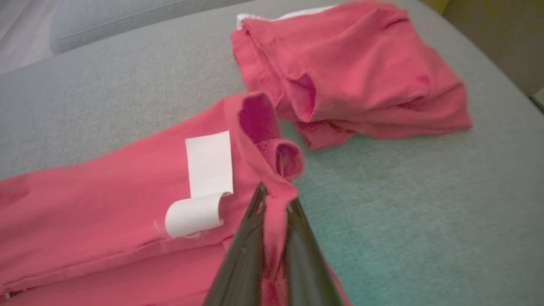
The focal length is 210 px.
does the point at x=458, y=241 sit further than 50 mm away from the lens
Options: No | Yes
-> Yes
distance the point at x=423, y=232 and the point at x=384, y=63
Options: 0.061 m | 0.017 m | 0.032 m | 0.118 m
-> 0.118 m
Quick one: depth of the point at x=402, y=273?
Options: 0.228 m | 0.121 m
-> 0.121 m
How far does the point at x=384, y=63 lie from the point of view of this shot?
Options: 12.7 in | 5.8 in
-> 5.8 in
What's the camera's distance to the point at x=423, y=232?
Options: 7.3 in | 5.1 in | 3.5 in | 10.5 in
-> 5.1 in
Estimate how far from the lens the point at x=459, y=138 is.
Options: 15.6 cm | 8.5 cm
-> 15.6 cm
